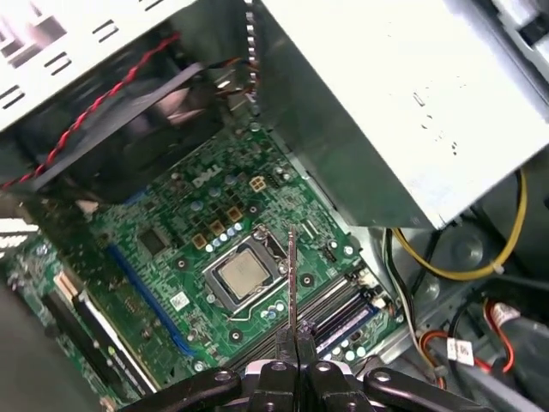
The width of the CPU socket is 4.5 centimetres.
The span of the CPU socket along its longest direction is 6.6 centimetres.
